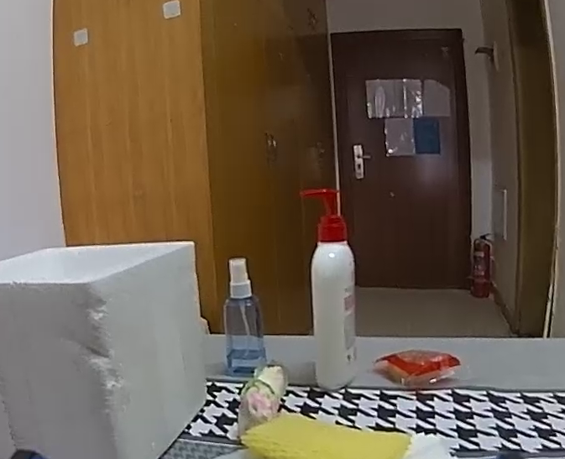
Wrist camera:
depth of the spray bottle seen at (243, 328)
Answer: about 21.6 inches
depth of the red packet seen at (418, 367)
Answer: about 19.4 inches
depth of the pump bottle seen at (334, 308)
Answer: about 19.3 inches
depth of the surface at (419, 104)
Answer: about 150.5 inches
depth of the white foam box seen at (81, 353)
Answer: about 12.4 inches
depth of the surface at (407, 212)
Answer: about 155.3 inches
